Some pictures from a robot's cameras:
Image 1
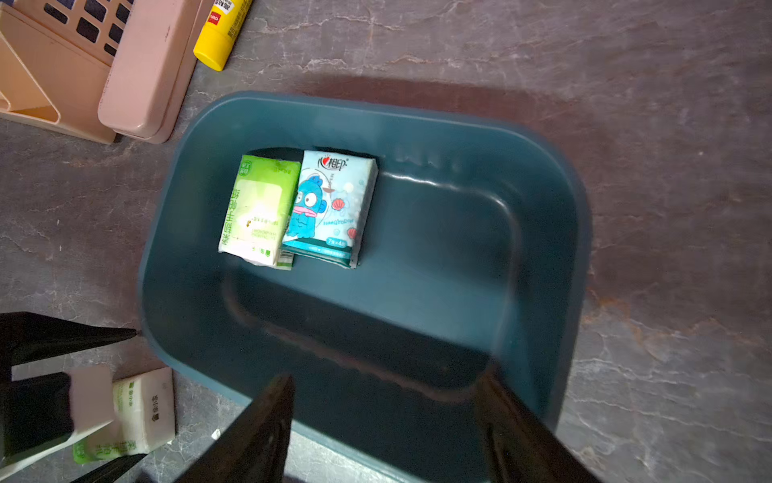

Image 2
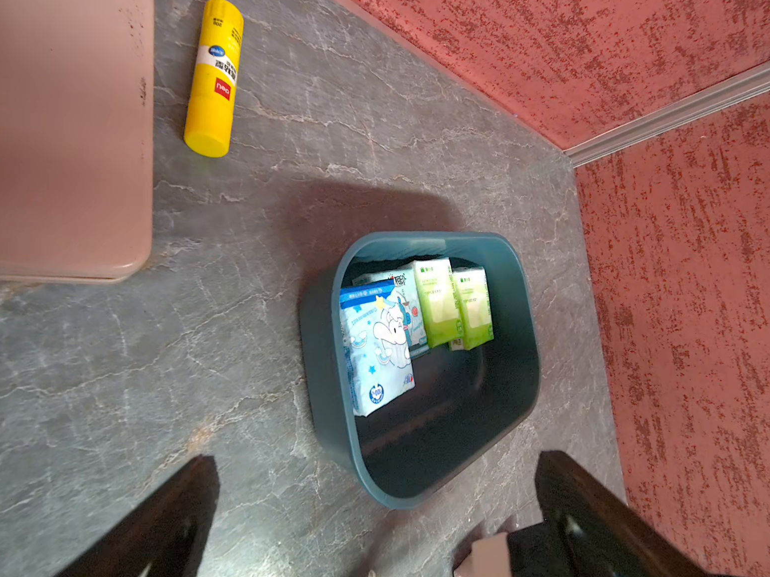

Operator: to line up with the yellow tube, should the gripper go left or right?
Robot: left
